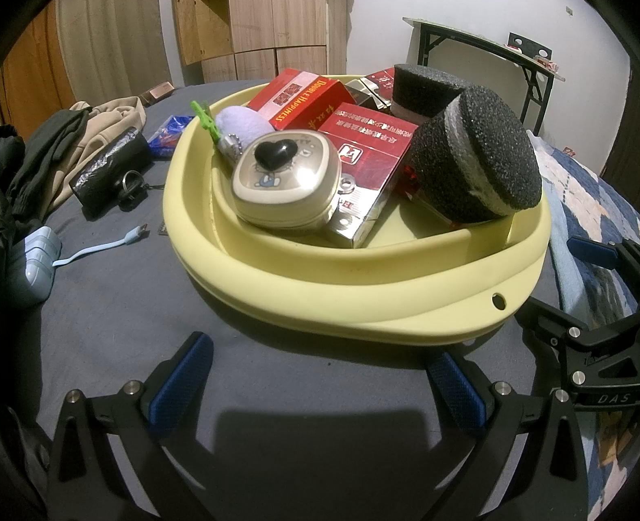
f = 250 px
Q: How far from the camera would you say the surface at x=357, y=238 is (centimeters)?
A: 11.1 cm
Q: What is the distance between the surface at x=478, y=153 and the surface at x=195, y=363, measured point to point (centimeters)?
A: 13.4 cm
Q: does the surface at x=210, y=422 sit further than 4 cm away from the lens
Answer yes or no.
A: yes
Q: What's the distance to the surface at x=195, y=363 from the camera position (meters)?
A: 0.084 m
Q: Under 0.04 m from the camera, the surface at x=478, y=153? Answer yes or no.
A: no
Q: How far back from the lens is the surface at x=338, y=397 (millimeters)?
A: 88 mm
